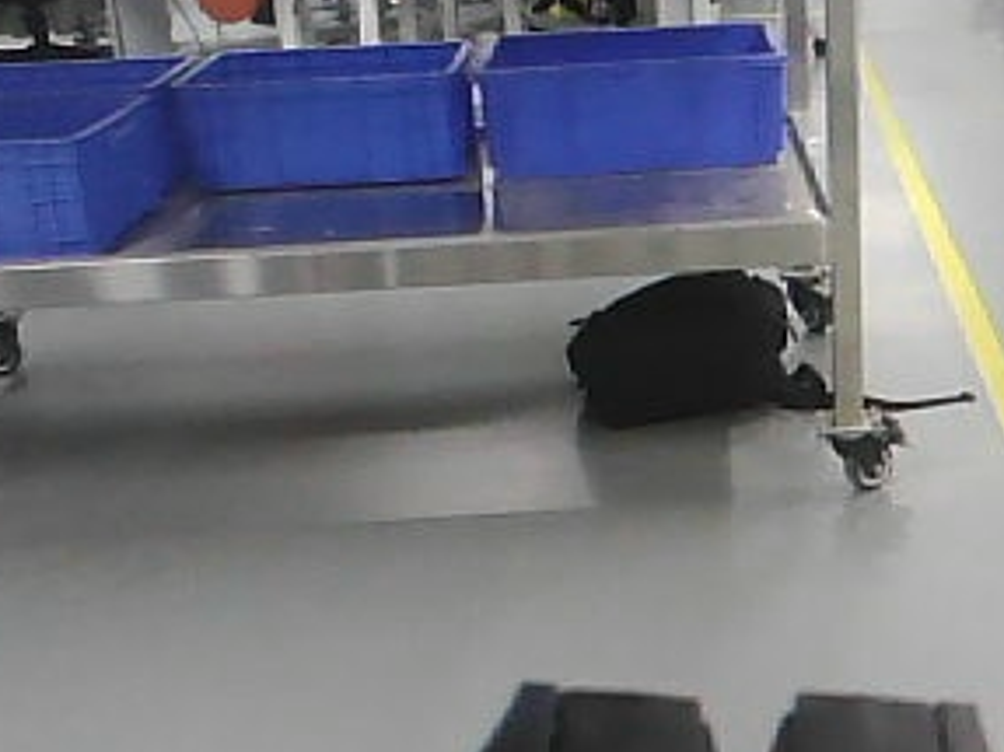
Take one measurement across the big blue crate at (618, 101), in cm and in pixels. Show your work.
True size ≈ 43.8 cm
Edge pixels: (485, 108), (786, 93)
Size in pixels = √((786 − 485)² + (108 − 93)²) = 301 px
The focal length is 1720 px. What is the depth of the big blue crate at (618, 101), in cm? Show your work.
Depth = focal length × true size / size in pixels = 1720 × 43.8 / 301 = 250.3 cm
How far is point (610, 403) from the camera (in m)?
2.572
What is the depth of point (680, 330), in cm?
257.3
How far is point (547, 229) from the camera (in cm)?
224.5
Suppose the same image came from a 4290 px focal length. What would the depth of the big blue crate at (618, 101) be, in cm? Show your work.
Depth = focal length × true size / size in pixels = 4290 × 43.8 / 301 = 624.3 cm
